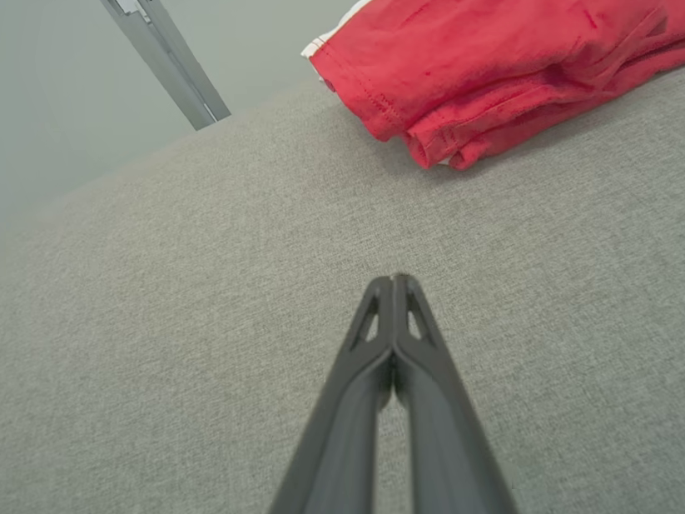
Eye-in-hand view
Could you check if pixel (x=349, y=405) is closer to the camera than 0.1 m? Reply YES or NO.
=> YES
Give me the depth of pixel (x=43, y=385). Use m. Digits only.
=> 0.243
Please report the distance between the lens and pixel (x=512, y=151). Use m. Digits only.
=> 0.219
